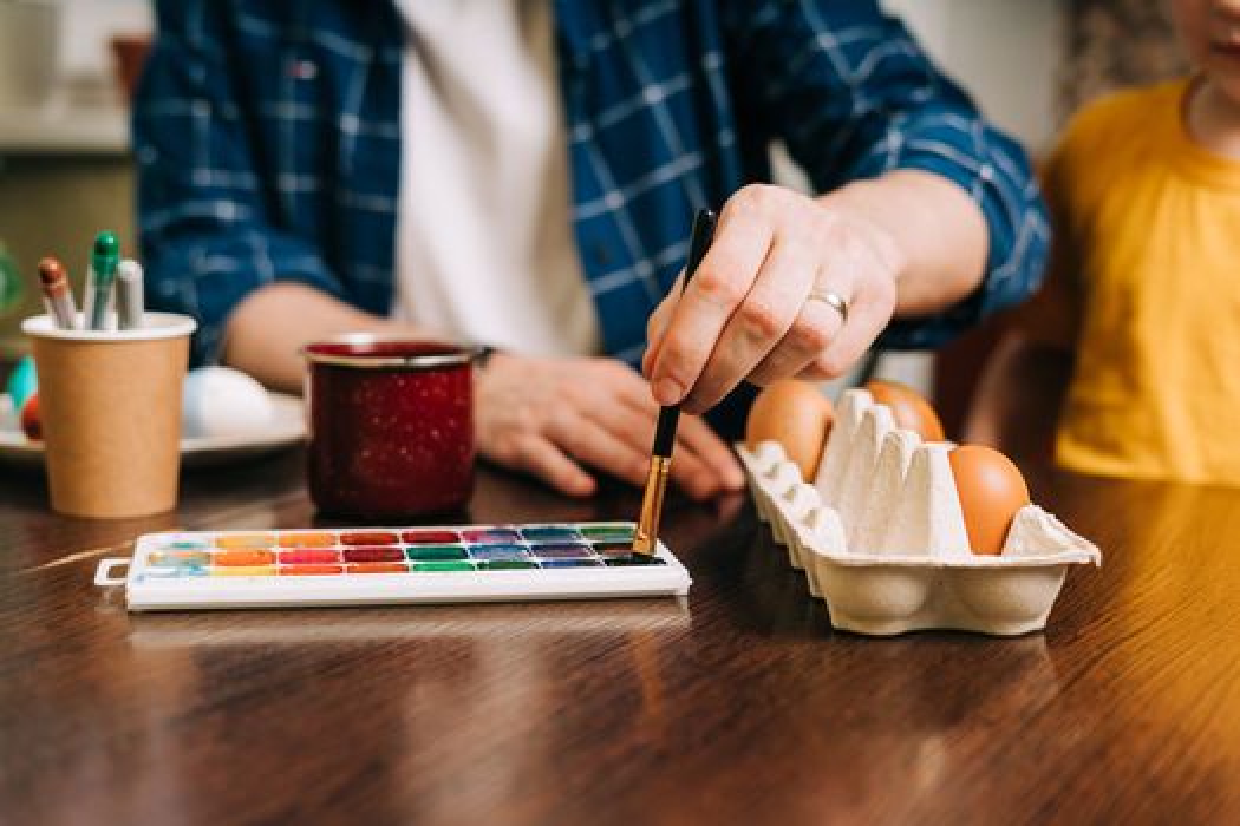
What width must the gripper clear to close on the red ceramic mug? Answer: approximately 3.3 in
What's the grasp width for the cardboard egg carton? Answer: approximately 3.5 in
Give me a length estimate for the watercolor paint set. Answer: approximately 10.3 in
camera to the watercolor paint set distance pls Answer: approximately 37.6 in
